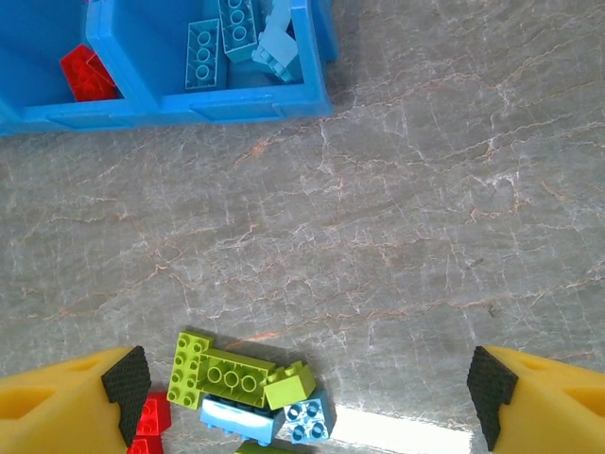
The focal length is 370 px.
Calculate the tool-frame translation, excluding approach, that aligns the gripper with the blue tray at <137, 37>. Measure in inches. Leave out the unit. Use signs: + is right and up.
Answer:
[-5.1, 3.1]
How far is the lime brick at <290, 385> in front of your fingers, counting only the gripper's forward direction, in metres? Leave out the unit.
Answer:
0.133
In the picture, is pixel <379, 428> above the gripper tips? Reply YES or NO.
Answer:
NO
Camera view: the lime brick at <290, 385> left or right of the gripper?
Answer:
left
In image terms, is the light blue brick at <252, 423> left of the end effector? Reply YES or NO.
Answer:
YES
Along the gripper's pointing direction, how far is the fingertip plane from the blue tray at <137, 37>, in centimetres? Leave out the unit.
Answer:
24.4
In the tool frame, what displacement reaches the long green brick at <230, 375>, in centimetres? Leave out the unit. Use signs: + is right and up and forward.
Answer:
[-6.5, -18.1, 15.6]
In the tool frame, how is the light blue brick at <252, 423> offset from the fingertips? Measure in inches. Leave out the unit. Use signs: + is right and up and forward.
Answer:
[-1.7, -7.7, 4.9]
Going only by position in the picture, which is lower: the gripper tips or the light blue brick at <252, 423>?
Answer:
the light blue brick at <252, 423>
